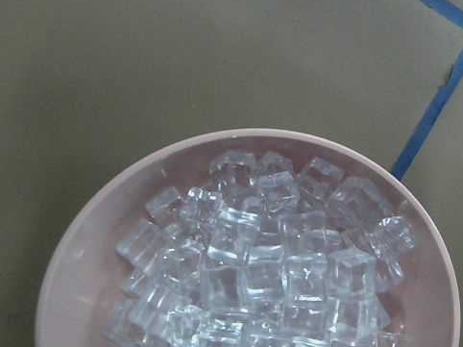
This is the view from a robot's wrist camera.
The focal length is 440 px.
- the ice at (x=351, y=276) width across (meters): 0.03
